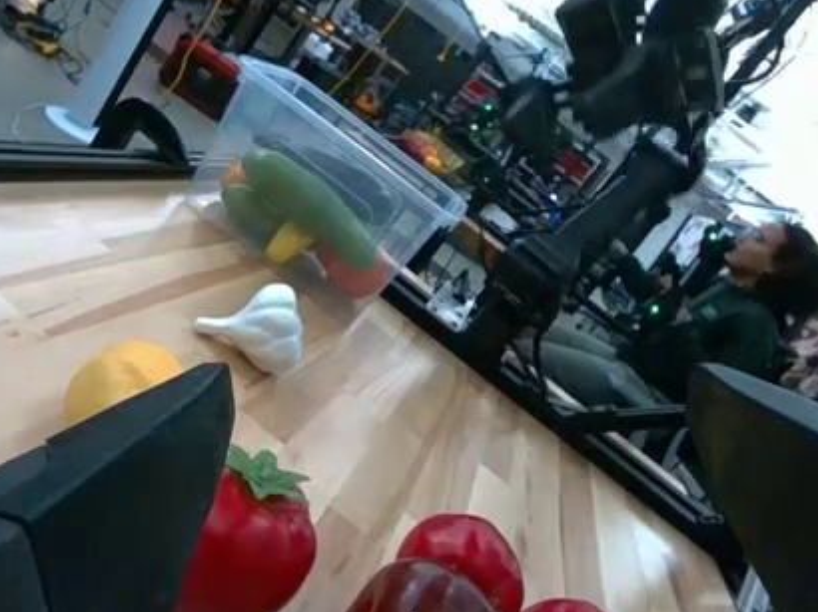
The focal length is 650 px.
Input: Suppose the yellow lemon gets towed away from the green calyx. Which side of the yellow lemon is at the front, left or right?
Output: left
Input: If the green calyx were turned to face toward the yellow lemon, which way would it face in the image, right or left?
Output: left
